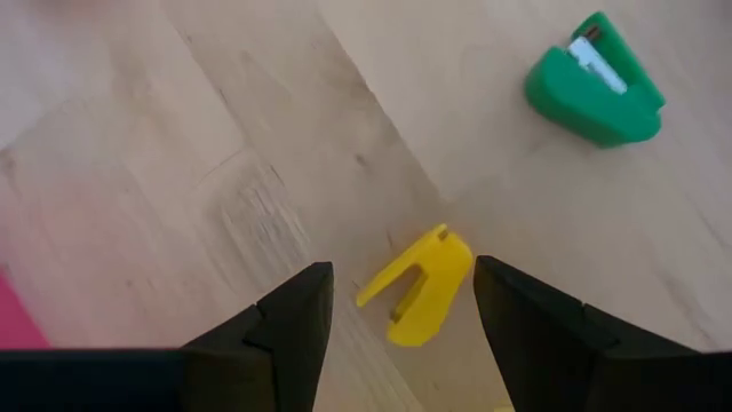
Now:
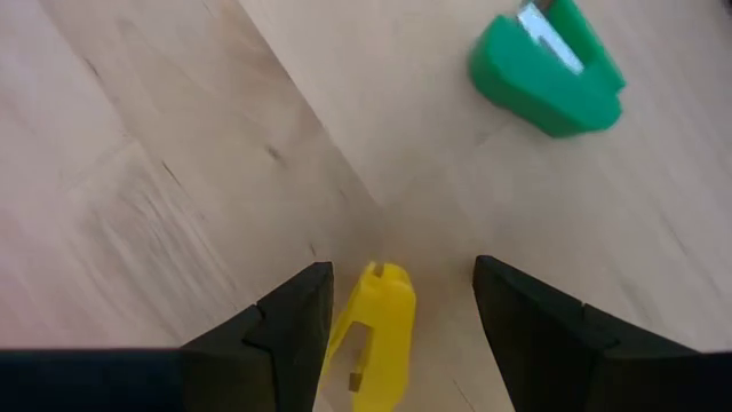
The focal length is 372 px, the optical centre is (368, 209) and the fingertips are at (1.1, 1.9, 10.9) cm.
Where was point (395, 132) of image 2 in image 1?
[460, 142]
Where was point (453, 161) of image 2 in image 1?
[509, 167]
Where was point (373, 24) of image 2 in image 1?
[444, 55]
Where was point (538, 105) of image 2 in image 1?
[586, 120]
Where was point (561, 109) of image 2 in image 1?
[606, 124]
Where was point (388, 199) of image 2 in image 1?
[452, 196]
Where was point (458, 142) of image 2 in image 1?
[514, 151]
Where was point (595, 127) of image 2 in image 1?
[637, 139]
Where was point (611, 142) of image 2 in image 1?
[652, 151]
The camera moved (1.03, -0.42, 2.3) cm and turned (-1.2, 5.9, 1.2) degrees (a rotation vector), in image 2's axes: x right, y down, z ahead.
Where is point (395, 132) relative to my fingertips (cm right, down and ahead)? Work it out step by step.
In image 1: (460, 142)
Lens distortion: small
Corrected for the turn = (460, 142) rotated by (1.2, -5.9, -1.2) degrees = (419, 134)
Parallax in x = 419 - 395 = 24 px
Pixels from centre = 419 - 368 = 51 px
Depth = (focal length * move right - pixels from centre * move ahead) / parallax = (372 * 1.03 - 51 * 2.3) / 24 = (383.16 - 117.3) / 24 = 265.86 / 24 = 11.1 cm
Right of the camera = (x - centre x) * depth / focal length = (395 - 368) * 11.1 / 372 = 0.8 cm
Down from the camera = (y - centre y) * depth / focal length = (132 - 209) * 11.1 / 372 = -2.3 cm
Offset = (right, down, depth) - fingertips = (0.8, -2.3, 11.1) - (1.1, 1.9, 10.9) = (-0.3, -4.2, 0.2) cm
Between the fingers? no
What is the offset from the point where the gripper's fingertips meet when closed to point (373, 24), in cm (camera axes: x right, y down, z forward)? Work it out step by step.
In image 1: (444, 55)
Lens distortion: small
Corrected for the turn = (444, 55) rotated by (1.2, -5.9, -1.2) degrees = (402, 47)
Parallax in x = 402 - 373 = 29 px
Pixels from centre = 402 - 368 = 34 px
Depth = (focal length * move right - pixels from centre * move ahead) / parallax = (372 * 1.03 - 34 * 2.3) / 29 = (383.16 - 78.2) / 29 = 304.96 / 29 = 10.5 cm
Right of the camera = (x - centre x) * depth / focal length = (373 - 368) * 10.5 / 372 = 0.1 cm
Down from the camera = (y - centre y) * depth / focal length = (24 - 209) * 10.5 / 372 = -5.2 cm
Offset = (right, down, depth) - fingertips = (0.1, -5.2, 10.5) - (1.1, 1.9, 10.9) = (-1.0, -7.1, -0.4) cm
Between the fingers? no
